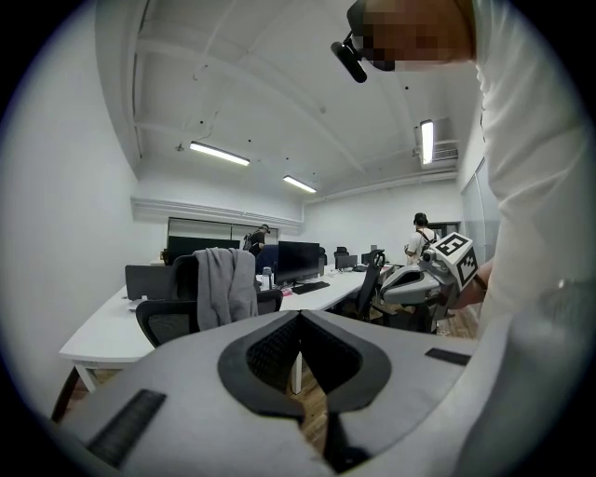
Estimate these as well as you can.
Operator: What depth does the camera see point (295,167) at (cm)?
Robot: 421.2
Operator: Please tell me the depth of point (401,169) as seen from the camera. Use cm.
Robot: 346.4
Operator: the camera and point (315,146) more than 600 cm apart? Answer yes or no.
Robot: no
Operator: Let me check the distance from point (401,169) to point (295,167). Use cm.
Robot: 332.2
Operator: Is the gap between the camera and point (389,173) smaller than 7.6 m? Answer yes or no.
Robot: yes
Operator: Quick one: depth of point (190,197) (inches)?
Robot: 126.5
